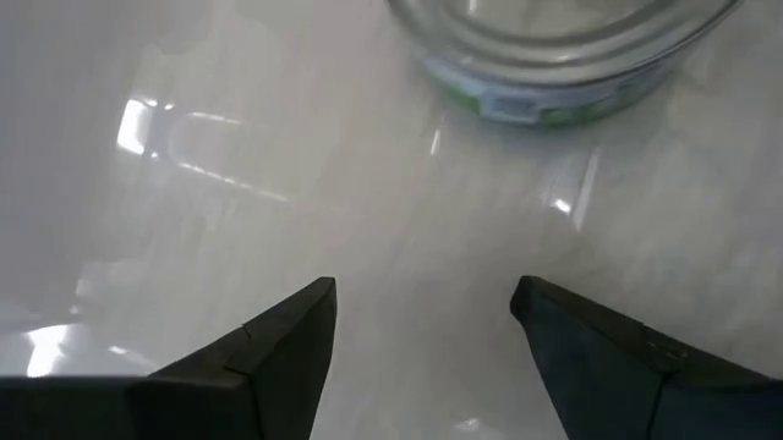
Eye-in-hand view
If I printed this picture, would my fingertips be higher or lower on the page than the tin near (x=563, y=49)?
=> In the picture, the fingertips appear lower than the tin near (x=563, y=49).
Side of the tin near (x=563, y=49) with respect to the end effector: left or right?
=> Right, that's it.
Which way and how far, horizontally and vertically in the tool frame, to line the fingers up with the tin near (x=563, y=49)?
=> Go 3.6 cm right and 6.4 cm up.
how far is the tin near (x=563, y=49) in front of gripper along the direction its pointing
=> 2.3 cm along the approach axis.
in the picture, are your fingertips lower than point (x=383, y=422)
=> No.
